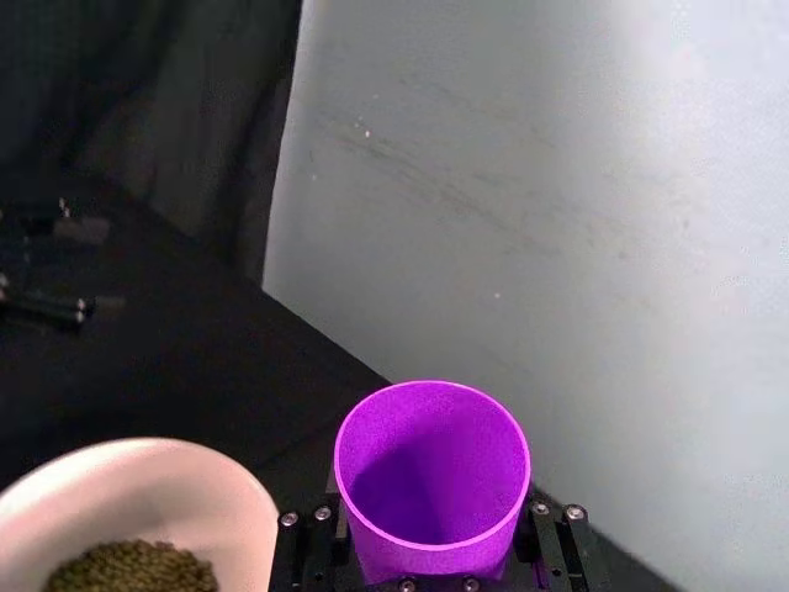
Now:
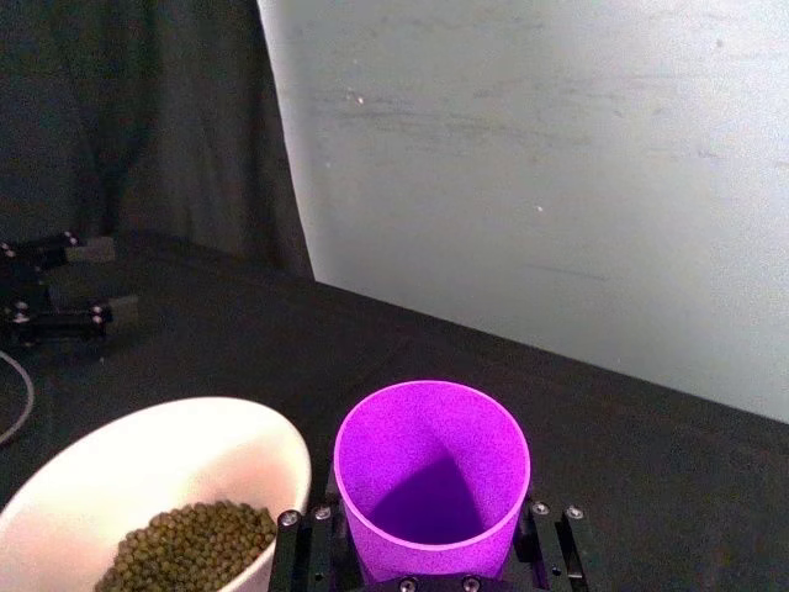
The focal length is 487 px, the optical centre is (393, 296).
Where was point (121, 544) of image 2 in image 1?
[53, 574]
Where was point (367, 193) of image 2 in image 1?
[343, 219]
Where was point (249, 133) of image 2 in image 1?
[248, 123]
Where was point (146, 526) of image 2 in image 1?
[82, 556]
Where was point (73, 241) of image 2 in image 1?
[66, 213]
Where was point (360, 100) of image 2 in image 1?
[367, 133]
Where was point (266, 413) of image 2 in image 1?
[242, 477]
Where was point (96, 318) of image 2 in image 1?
[79, 315]
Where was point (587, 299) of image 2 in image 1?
[510, 387]
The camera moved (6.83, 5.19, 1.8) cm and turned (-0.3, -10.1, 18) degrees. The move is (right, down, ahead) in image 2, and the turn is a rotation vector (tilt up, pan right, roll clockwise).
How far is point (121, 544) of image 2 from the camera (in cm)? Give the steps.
Same point in image 1: (53, 574)
Lens distortion: small
Corrected for the turn = (53, 574) rotated by (0.3, 10.1, -18) degrees = (257, 619)
Parallax in x = 257 - 121 = 136 px
Pixels from centre = 257 - 393 = -136 px
Depth = (focal length * move right - pixels from centre * move ahead) / parallax = (487 * 6.83 - (-136) * 1.8) / 136 = (3326.21 - (-244.8)) / 136 = 3571.01 / 136 = 26.3 cm
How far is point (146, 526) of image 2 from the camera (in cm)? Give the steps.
Same point in image 1: (82, 556)
Lens distortion: small
Corrected for the turn = (82, 556) rotated by (0.3, 10.1, -18) degrees = (275, 598)
Parallax in x = 275 - 146 = 129 px
Pixels from centre = 275 - 393 = -118 px
Depth = (focal length * move right - pixels from centre * move ahead) / parallax = (487 * 6.83 - (-118) * 1.8) / 129 = (3326.21 - (-212.4)) / 129 = 3538.61 / 129 = 27.4 cm
